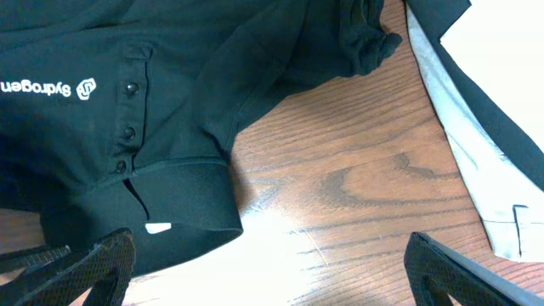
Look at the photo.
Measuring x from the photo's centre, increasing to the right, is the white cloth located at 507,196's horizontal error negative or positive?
Positive

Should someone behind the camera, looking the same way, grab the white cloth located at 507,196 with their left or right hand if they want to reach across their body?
Left

